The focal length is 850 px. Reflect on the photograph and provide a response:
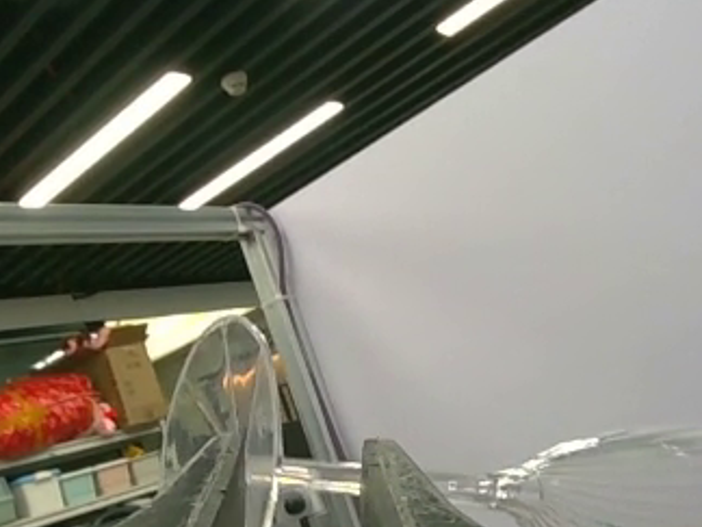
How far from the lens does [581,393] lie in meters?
0.819

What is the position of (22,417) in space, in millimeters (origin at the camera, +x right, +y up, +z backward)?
(-1448, -675, -3641)

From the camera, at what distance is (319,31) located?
3121 mm

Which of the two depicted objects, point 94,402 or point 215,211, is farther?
point 94,402

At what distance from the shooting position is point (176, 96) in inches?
123.81

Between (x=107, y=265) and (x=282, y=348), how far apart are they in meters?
3.288

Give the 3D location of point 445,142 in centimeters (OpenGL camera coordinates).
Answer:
(9.6, 12.3, -90.0)

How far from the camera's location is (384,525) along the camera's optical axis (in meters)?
0.102

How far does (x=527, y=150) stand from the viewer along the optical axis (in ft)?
2.772

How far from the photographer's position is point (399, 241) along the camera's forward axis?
0.937m

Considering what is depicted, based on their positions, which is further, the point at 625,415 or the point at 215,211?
the point at 215,211

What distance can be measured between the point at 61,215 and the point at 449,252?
390 mm

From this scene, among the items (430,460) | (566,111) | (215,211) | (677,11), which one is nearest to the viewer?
(677,11)

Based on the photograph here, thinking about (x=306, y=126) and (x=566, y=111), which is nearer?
(x=566, y=111)

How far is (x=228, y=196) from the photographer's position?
4.118 metres

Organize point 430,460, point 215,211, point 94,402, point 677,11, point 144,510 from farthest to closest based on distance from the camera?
point 94,402, point 215,211, point 430,460, point 677,11, point 144,510

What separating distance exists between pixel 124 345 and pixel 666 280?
3.641m

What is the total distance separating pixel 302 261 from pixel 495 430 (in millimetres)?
307

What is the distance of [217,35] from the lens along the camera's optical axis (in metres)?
2.891

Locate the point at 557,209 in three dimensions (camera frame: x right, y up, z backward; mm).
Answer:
(196, 50, -828)

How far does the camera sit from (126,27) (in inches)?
103.25

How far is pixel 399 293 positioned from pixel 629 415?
0.275 metres

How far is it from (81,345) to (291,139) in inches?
56.03
